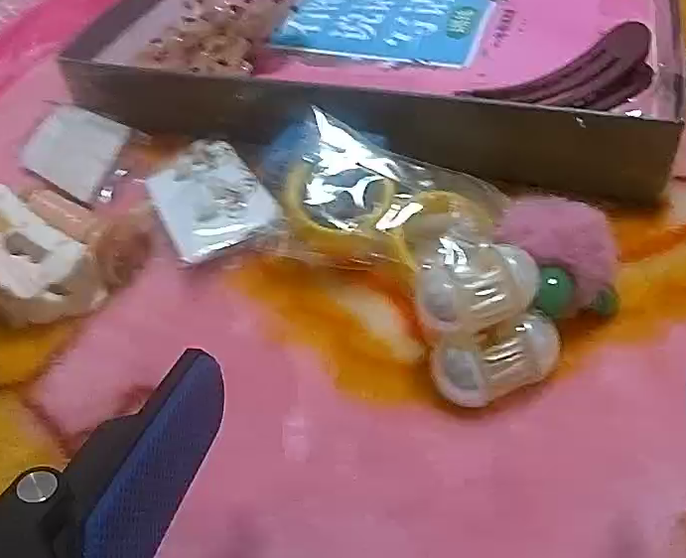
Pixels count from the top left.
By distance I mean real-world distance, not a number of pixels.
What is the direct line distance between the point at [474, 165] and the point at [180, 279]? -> About 119 mm.
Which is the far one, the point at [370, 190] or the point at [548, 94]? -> The point at [548, 94].
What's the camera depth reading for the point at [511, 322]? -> About 161 mm.
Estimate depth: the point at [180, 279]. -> About 218 mm.
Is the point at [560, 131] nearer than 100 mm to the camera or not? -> No.
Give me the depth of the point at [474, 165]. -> About 229 mm.
